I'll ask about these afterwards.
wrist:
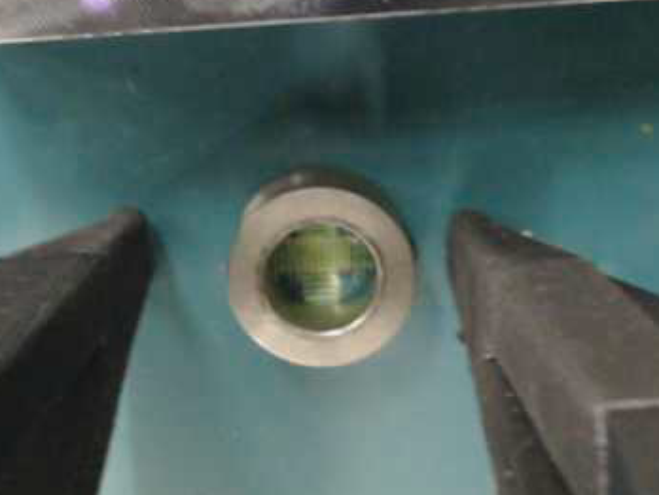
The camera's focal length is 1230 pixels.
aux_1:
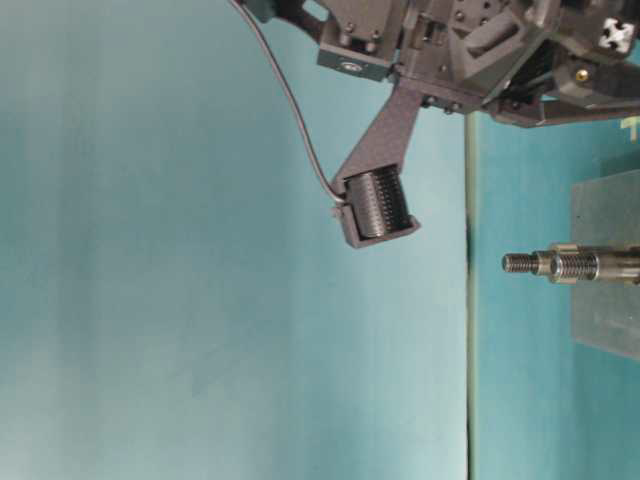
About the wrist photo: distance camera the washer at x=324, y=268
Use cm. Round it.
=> Around 17 cm.
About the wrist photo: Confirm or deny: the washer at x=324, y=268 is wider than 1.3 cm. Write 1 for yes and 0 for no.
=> 1
